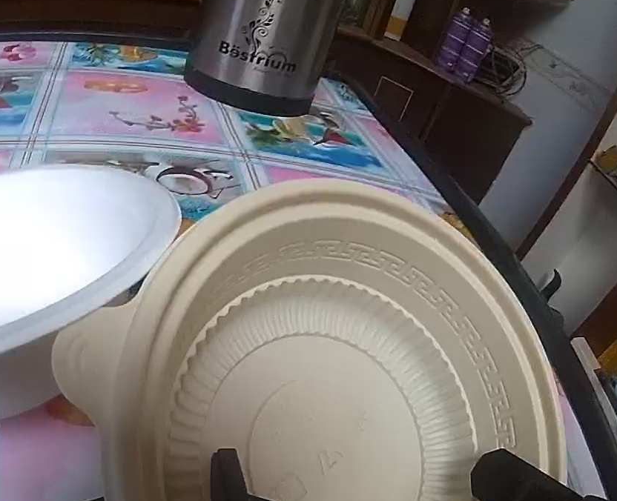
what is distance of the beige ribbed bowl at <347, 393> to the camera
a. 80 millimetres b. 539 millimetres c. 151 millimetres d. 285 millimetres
c. 151 millimetres

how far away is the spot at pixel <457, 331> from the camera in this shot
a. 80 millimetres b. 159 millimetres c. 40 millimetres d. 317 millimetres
b. 159 millimetres

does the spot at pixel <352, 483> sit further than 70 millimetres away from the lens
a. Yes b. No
a. Yes

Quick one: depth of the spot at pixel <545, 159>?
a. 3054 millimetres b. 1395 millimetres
b. 1395 millimetres

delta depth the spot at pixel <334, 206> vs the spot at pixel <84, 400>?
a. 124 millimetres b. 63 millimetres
b. 63 millimetres

